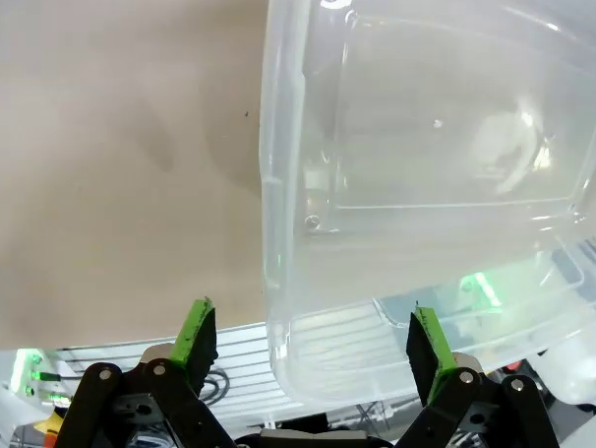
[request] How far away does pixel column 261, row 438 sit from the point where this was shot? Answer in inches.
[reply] Somewhere near 3.0 in.
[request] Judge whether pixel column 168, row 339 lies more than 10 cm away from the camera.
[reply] Yes.
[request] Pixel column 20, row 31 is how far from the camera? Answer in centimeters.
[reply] It's 11.9 cm away.
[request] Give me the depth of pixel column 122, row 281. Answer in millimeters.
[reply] It's about 217 mm away.
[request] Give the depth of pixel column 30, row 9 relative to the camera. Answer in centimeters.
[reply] Somewhere near 11.5 cm.
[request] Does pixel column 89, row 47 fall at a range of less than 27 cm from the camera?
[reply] Yes.
